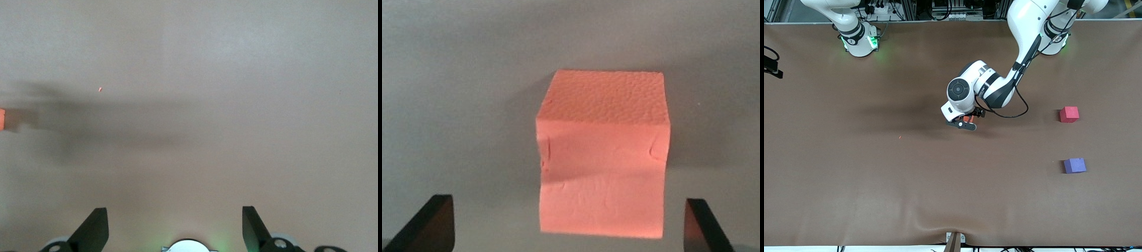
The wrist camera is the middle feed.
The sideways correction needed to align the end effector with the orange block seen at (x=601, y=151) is 1.3 centimetres right.
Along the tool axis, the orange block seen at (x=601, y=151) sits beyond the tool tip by 0.5 centimetres.
